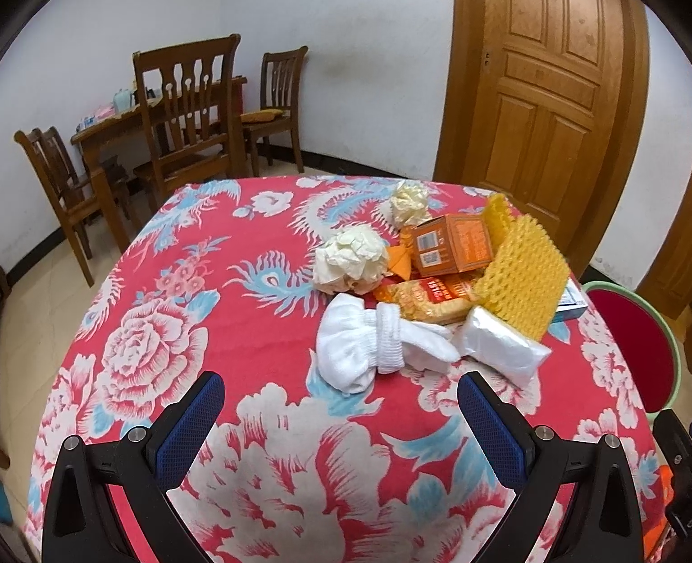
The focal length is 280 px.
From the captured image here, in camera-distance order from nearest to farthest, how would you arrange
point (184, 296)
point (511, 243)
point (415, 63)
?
point (511, 243)
point (184, 296)
point (415, 63)

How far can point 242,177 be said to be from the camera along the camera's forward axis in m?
1.35

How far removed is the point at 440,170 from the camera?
1.36 metres

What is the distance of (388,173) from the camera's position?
5.214 feet

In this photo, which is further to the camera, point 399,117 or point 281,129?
point 281,129

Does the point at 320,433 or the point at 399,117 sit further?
the point at 399,117

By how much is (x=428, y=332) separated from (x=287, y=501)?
127 millimetres

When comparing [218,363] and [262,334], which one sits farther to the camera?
[262,334]

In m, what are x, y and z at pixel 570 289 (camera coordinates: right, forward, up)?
(0.232, 0.219, -0.006)

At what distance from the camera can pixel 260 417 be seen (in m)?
0.15

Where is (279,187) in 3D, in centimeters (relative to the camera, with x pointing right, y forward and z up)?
(-9.7, 38.6, 13.8)

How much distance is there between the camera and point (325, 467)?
131 mm

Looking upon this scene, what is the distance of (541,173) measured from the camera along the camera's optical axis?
1.16 metres

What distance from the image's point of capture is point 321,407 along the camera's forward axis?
159mm

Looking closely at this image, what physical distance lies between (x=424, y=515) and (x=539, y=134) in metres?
1.63

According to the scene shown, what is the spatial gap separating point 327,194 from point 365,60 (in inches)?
55.95

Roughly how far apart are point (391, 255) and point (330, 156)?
5.714 feet

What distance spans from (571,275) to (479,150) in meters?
1.38

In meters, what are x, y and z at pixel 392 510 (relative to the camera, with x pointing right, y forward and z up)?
(0.026, 0.112, -0.124)

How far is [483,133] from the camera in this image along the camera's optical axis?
1.26 metres

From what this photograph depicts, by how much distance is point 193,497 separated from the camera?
4.17 inches

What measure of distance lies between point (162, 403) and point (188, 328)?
0.07 meters

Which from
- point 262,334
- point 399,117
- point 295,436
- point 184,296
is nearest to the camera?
point 295,436
